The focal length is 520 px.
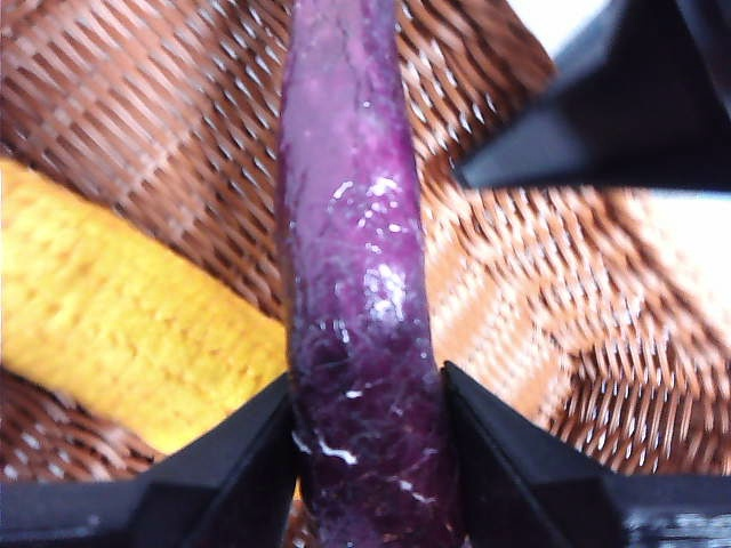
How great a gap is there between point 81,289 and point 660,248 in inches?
7.74

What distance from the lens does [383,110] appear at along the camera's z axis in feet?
0.322

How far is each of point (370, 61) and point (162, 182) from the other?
109 mm

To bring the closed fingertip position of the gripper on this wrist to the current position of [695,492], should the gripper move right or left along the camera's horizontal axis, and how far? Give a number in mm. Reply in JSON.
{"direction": "right", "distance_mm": 34}

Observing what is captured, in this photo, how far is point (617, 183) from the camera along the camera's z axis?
166mm

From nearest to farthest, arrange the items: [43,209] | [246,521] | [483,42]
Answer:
[246,521]
[43,209]
[483,42]

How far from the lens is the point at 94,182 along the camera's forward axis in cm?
17.8

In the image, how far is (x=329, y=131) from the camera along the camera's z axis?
0.316 feet

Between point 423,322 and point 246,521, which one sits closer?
point 246,521

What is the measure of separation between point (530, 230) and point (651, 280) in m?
0.048

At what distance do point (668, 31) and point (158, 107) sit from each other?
0.157 m

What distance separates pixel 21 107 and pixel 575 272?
0.201m

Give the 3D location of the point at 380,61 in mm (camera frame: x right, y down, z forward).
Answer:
(1, -42, 102)

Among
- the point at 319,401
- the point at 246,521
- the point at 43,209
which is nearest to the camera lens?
the point at 246,521

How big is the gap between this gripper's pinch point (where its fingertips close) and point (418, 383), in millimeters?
39

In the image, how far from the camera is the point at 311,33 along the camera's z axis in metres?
0.104

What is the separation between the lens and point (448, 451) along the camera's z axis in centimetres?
9.8

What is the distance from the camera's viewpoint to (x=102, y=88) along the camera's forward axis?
0.571ft

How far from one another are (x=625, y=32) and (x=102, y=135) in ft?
0.543

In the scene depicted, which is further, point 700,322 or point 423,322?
point 700,322

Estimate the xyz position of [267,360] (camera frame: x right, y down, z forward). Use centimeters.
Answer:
(-3.6, 2.9, 17.5)

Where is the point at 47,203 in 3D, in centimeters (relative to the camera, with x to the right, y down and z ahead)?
(-10.0, -2.2, 16.0)

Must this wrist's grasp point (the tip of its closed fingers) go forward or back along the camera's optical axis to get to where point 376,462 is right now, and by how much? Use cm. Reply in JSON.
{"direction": "back", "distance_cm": 4.0}

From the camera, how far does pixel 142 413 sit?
0.545 ft

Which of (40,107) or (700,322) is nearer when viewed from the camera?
(40,107)

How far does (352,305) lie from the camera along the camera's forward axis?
9.2 cm

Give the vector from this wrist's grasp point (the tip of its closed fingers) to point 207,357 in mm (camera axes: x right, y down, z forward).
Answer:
(-54, 0, 36)
